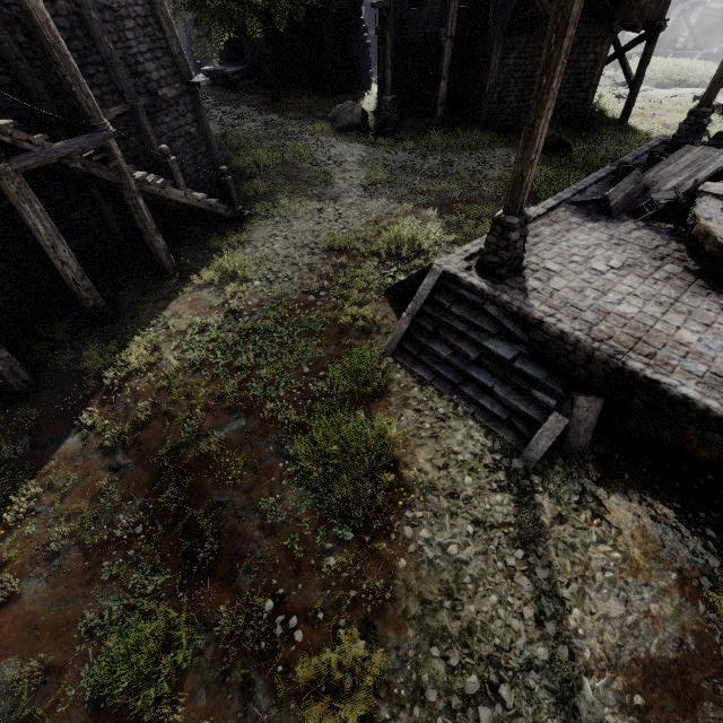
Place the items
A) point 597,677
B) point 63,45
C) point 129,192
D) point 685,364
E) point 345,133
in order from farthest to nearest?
point 345,133, point 129,192, point 63,45, point 685,364, point 597,677

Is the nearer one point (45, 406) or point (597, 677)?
point (597, 677)

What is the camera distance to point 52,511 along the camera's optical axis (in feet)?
21.7

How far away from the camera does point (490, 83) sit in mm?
17453

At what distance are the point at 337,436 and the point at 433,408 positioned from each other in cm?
215

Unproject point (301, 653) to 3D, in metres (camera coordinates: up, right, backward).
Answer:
(-3.90, -0.81, -4.83)

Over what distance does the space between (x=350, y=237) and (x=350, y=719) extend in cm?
1136

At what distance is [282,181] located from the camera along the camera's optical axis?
49.7 feet

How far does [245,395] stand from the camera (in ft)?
25.5

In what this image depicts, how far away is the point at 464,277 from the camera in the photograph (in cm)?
759

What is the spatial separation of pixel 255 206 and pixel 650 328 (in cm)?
1323

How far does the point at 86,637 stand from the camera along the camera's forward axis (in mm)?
5414

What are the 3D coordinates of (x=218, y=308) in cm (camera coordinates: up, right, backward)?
(143, -390, -987)

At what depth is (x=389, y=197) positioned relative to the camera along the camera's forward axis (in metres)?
14.2

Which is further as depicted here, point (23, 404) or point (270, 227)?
point (270, 227)

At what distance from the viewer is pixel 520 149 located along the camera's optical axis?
621 cm

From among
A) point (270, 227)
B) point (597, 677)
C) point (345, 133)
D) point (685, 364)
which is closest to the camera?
point (597, 677)

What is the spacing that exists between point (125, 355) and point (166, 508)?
4148 mm

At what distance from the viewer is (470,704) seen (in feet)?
14.4

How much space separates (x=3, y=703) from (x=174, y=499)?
3.03m

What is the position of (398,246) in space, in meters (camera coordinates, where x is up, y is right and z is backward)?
(3.59, 1.15, -11.31)

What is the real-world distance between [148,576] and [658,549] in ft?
26.3
